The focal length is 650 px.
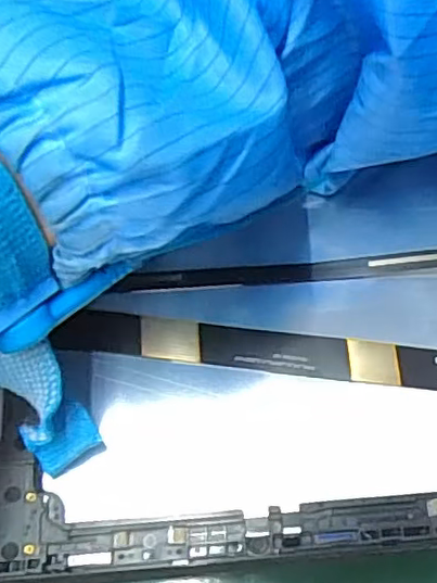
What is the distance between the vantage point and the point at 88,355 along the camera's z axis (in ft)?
0.680

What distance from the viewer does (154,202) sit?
0.149m

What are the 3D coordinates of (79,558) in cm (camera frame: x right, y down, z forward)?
(-3.9, 7.5, 17.7)

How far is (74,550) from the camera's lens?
0.583ft

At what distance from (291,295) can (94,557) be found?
101 millimetres

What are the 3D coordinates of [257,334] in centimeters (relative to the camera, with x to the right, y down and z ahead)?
(1.3, 1.4, 20.7)

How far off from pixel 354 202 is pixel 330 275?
31mm

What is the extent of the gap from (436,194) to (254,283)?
71mm

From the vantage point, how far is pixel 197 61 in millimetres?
166

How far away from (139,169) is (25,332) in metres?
0.051

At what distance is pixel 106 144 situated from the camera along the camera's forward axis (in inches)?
5.59

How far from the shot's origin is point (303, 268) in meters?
0.218

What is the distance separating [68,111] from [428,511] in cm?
13.6

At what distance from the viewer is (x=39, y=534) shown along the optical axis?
179 mm

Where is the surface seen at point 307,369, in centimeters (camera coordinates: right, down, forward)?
(2.8, 2.5, 20.1)

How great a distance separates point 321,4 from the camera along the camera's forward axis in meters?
0.188

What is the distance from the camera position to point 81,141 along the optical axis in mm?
142
